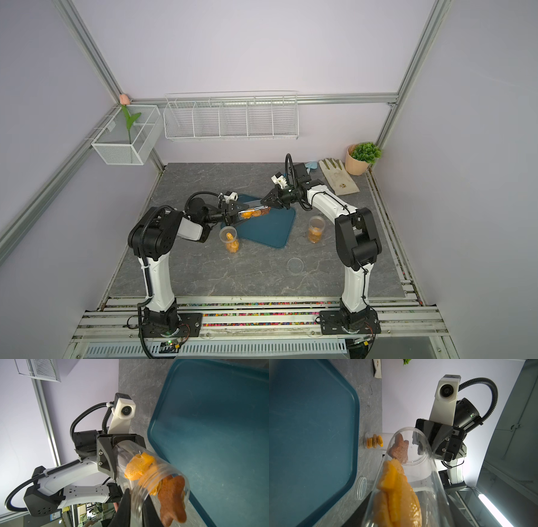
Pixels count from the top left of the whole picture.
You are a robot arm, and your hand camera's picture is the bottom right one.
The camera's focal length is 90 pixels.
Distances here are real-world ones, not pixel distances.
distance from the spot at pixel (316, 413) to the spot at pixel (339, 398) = 61 mm.
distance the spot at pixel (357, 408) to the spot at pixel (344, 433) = 75 mm.
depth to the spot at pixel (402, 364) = 590 mm.
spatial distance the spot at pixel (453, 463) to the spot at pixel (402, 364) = 613 mm.
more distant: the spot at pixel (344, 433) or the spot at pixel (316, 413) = The spot at pixel (344, 433).
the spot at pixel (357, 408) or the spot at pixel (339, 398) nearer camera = The spot at pixel (339, 398).
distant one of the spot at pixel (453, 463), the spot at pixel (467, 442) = The spot at pixel (467, 442).
